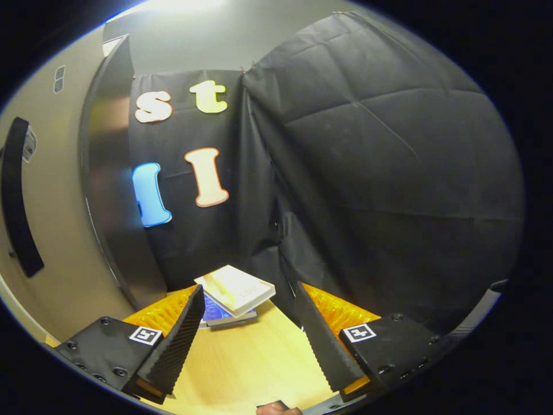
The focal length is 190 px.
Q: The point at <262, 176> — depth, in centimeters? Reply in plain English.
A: About 87.8 cm from the camera.
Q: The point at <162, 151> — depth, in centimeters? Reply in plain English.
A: About 65.7 cm from the camera.
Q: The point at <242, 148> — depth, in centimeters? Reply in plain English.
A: About 88.9 cm from the camera.
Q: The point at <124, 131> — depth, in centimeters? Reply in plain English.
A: About 37.2 cm from the camera.
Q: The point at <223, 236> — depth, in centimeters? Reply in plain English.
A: About 83.2 cm from the camera.
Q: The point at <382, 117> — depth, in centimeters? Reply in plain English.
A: About 38.8 cm from the camera.
